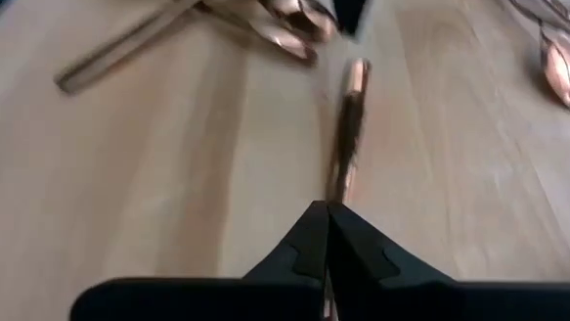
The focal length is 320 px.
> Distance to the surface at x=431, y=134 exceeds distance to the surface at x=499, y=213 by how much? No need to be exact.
The surface at x=431, y=134 is 2 cm farther back.
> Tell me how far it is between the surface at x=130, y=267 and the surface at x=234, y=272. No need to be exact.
roughly 4 cm
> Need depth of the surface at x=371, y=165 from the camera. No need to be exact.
15 cm from the camera.
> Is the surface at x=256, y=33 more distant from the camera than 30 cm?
No.
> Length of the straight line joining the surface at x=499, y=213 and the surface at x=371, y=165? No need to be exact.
Around 6 cm.
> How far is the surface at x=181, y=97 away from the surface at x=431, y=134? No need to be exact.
approx 13 cm
